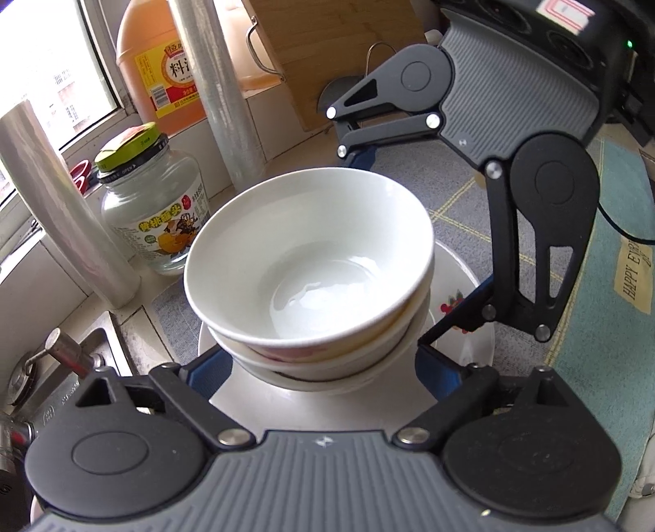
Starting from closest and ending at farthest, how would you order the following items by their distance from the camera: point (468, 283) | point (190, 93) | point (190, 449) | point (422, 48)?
point (190, 449)
point (422, 48)
point (468, 283)
point (190, 93)

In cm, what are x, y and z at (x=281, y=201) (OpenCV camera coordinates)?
(-2.2, -3.9, 15.8)

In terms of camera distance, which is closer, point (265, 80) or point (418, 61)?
point (418, 61)

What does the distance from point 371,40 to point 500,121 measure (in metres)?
0.407

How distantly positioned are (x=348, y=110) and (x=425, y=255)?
0.336ft

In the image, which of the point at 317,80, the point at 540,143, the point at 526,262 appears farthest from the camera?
the point at 317,80

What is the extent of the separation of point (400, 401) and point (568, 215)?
0.134m

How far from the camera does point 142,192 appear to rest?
0.238 meters

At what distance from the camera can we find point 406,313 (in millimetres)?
105

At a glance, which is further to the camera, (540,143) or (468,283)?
(468,283)

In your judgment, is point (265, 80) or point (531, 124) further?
point (265, 80)

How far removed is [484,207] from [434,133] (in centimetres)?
19.9

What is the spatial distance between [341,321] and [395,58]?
143 mm

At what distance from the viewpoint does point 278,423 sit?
7.13 inches

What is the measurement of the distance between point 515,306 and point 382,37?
485mm

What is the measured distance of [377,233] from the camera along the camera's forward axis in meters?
0.153

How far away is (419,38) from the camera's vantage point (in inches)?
17.06

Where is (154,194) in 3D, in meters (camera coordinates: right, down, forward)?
(-0.157, -0.075, 0.244)

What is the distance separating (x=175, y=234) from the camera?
0.896 feet

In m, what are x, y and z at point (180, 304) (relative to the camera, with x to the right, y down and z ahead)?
(-0.140, 0.029, 0.274)

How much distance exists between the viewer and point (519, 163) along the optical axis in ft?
0.331

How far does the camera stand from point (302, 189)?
0.157m

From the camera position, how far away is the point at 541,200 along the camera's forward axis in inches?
3.81
